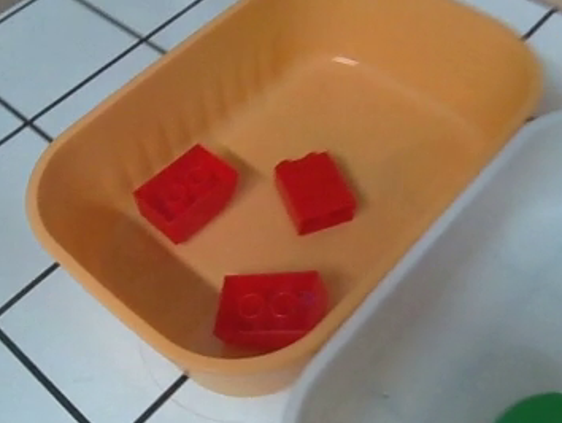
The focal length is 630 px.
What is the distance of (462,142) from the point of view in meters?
0.37

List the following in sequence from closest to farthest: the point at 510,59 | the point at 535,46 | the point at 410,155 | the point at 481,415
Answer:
1. the point at 481,415
2. the point at 510,59
3. the point at 410,155
4. the point at 535,46

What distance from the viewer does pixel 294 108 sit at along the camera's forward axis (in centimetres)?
39.3

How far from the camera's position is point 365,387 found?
28.2 cm

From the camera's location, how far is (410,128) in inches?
14.98

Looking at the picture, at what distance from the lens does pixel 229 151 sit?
1.230 ft

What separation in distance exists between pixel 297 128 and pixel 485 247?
13.1cm

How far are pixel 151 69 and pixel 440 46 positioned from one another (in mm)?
160

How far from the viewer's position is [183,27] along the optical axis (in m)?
0.45

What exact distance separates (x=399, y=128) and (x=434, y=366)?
0.15m

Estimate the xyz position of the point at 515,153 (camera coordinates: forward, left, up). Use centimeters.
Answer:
(29.0, -10.5, 2.5)

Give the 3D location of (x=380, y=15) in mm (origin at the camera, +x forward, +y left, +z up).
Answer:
(377, -57, 112)

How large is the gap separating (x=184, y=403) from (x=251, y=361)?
0.07 meters

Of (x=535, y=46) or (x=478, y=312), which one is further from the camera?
(x=535, y=46)

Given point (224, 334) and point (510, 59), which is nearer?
point (224, 334)

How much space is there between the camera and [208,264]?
32.8cm

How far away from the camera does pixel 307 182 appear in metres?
0.34

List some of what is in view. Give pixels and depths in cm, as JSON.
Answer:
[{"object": "orange tray", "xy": [378, 100], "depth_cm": 39.3}]
